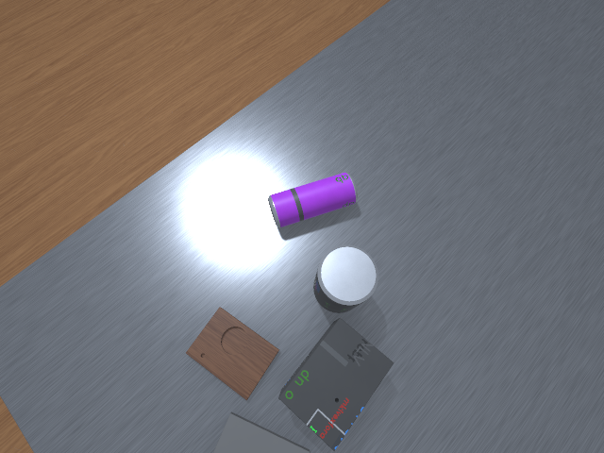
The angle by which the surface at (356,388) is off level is 0 deg.
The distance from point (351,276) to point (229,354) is 21 cm.
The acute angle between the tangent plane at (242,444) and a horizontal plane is 0 deg.
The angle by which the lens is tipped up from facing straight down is 20 deg.
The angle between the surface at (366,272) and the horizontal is 0 deg.
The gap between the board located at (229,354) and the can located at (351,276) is 9 cm.
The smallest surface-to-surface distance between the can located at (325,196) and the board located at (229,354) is 15 cm.
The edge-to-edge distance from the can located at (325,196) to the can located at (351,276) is 8 cm.
